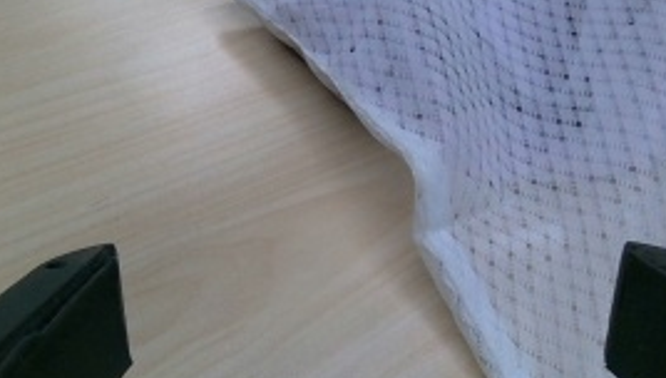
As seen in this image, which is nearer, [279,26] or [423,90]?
[423,90]

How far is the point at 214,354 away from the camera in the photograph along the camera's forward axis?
16.4 cm

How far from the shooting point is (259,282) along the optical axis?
18.1 centimetres

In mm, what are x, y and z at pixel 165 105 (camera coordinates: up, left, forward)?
(35, 72, 232)

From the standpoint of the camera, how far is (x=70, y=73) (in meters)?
0.241

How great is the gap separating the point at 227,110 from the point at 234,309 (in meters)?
0.094

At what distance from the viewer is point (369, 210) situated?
204 mm

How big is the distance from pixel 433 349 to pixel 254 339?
57 millimetres

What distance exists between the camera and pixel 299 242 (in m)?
0.193

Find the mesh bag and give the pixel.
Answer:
[582,93]

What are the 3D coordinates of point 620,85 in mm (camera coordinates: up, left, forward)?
(40, -113, 221)

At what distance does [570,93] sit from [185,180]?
0.155m

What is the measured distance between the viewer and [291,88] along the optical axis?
244mm

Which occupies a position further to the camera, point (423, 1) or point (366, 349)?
point (423, 1)

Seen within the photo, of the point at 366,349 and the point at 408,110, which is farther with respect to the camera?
the point at 408,110

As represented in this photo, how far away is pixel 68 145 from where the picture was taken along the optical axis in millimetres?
214

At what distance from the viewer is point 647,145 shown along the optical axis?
0.704ft

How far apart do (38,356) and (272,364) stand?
0.347ft
